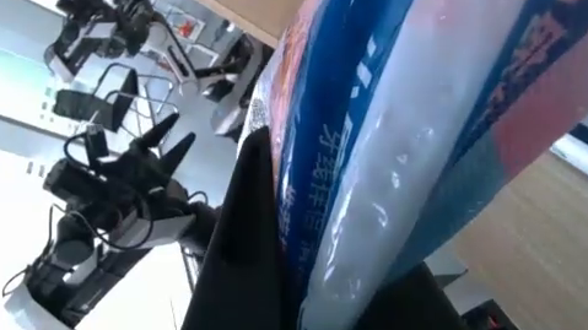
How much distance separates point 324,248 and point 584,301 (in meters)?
0.40

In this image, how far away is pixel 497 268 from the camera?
0.42 metres

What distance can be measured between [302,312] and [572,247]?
1.313 ft

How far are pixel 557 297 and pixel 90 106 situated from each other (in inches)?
124.73

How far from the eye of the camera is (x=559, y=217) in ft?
1.30

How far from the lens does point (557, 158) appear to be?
41.4 cm

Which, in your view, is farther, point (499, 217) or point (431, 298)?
point (499, 217)

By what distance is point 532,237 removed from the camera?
16.08 inches

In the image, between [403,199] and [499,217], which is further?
[499,217]

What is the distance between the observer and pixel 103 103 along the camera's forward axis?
9.841 feet

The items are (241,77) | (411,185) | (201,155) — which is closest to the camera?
(411,185)

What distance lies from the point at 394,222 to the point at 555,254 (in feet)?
1.33

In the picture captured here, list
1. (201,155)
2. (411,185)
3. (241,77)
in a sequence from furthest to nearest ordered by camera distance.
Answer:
(201,155) → (241,77) → (411,185)

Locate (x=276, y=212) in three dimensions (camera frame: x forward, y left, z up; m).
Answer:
(0.084, 0.004, -0.010)

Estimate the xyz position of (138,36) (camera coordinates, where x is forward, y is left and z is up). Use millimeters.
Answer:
(1624, 652, 540)

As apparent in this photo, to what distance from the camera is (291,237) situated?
0.254 ft

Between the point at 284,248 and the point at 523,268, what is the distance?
0.40m

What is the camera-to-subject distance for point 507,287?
16.10 inches

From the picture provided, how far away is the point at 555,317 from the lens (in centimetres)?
37.5

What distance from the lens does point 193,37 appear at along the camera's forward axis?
3.13m

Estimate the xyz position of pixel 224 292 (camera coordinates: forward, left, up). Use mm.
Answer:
(73, 13, -24)

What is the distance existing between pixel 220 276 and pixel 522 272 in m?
0.41

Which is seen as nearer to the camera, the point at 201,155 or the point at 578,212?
the point at 578,212
